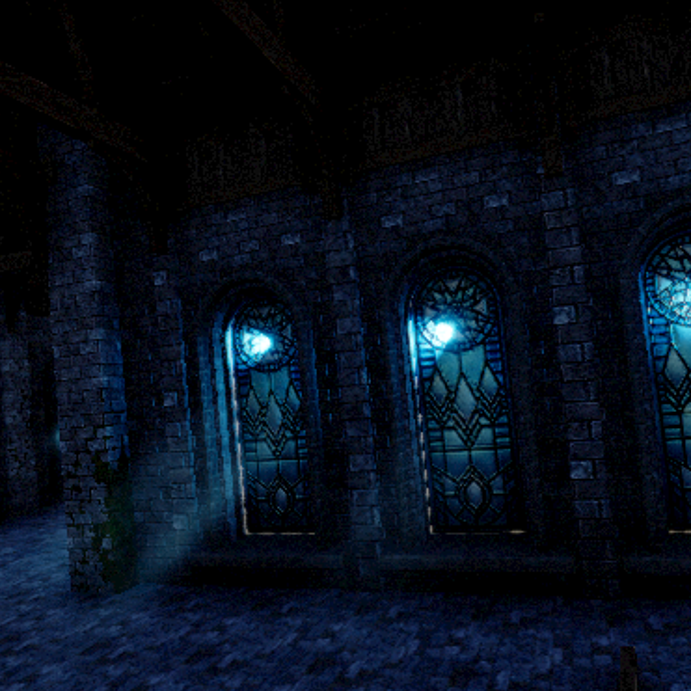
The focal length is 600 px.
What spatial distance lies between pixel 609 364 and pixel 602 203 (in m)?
2.00

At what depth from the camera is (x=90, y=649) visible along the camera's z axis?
7.28m

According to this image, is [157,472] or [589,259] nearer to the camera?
[589,259]

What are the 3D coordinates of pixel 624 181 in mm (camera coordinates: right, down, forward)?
(3445, -2016, 7351)

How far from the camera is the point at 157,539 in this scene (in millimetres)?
9605

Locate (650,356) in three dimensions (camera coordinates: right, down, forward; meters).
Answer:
(3.89, 0.15, 7.55)

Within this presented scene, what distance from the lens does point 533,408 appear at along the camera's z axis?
7486 mm

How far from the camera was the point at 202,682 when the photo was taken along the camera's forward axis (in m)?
6.15

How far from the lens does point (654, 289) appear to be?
298 inches

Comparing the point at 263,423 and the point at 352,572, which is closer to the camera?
the point at 352,572

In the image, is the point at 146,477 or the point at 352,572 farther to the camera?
the point at 146,477

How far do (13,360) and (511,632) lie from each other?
16141 millimetres

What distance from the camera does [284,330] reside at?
9.34 metres

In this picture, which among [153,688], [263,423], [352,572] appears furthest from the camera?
[263,423]

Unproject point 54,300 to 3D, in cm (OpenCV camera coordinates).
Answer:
(-475, -73, 980)

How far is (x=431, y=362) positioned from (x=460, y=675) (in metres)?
4.06

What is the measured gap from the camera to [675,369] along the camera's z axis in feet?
24.5

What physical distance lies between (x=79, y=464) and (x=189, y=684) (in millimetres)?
4610

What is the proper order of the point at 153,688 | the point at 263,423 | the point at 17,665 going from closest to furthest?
the point at 153,688, the point at 17,665, the point at 263,423

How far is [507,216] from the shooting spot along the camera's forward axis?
783cm

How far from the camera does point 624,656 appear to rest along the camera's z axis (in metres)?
5.59

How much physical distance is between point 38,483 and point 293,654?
14523 millimetres

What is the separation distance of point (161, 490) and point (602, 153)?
318 inches
